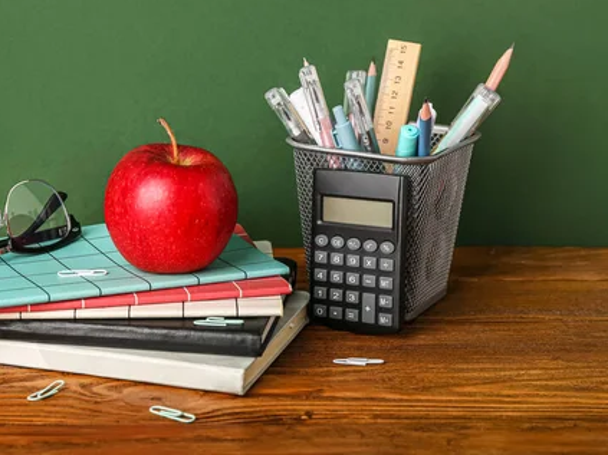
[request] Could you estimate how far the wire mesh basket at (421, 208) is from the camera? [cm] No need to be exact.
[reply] 91
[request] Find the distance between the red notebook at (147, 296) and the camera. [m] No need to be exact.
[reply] 0.87
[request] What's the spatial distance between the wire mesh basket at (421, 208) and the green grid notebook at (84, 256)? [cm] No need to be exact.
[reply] 21
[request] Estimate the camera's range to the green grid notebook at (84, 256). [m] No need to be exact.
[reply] 0.94
